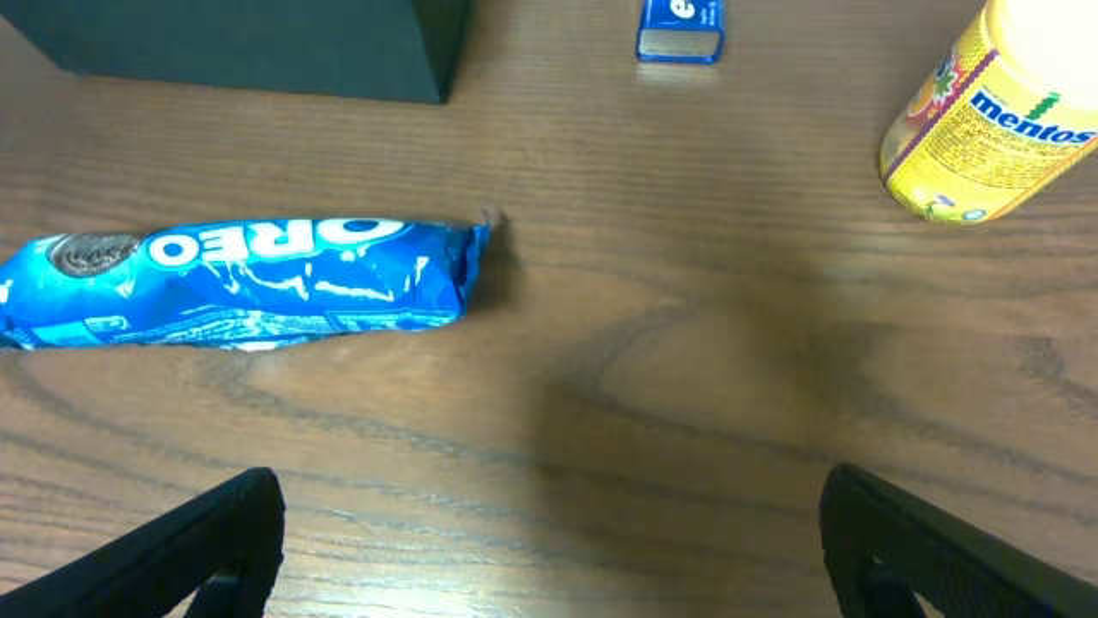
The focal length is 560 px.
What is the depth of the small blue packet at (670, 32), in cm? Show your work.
Real span ≈ 3.8 cm
Edge pixels: (639, 32), (724, 32)
Span in pixels = 724 − 639 = 85 px
Depth = focal length × real span ÷ span in pixels = 560 × 3.8 ÷ 85 = 25.0 cm
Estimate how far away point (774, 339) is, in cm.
21.2
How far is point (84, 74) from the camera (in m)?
0.280
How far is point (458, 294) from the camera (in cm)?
18.3
